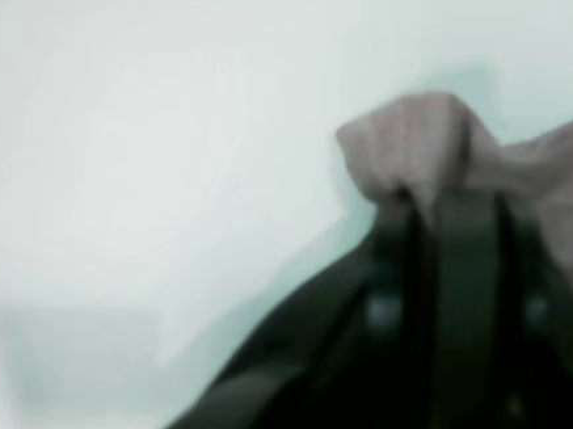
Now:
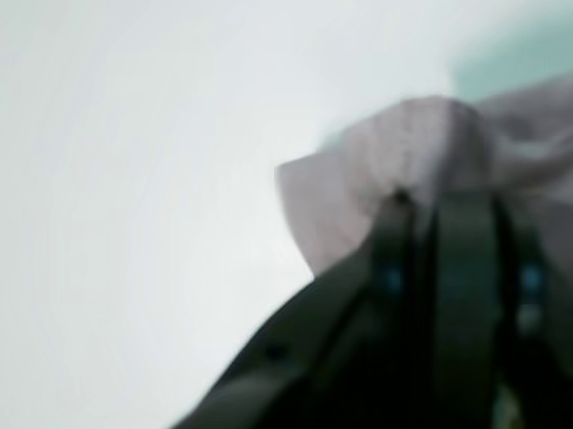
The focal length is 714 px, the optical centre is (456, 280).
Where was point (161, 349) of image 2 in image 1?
out of view
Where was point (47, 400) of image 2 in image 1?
out of view
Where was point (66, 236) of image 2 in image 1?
out of view
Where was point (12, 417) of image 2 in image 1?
out of view
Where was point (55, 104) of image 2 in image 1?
out of view
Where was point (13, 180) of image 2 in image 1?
out of view
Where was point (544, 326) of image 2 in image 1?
on the gripper
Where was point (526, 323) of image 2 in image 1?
on the gripper
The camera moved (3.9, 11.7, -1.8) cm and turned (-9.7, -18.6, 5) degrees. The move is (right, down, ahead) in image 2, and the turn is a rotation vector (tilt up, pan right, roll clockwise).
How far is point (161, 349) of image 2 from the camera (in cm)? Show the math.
Match in image 1: out of view, so can't triangulate
Depth ~ 17.8 cm
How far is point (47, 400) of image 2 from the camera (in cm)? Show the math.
Match in image 1: out of view, so can't triangulate
Depth ~ 18.8 cm
